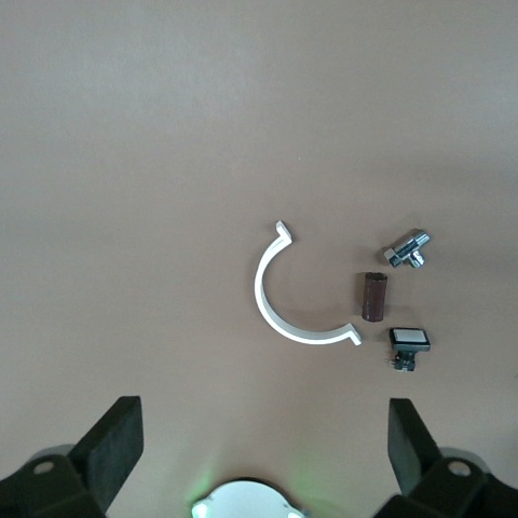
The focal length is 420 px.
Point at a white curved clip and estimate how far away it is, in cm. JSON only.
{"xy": [305, 337], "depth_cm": 58.0}
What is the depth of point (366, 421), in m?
0.644
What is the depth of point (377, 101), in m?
0.491
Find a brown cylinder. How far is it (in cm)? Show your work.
Position in the image: (376, 281)
Endpoints: (372, 321), (376, 273)
Apparent size = √((376 - 372)² + (321 - 273)²) = 48 px
True size ≈ 6.5 cm
Distance = focal length × true size / apparent size = 420 × 6.5 / 48 = 56.9 cm
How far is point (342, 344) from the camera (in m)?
0.601
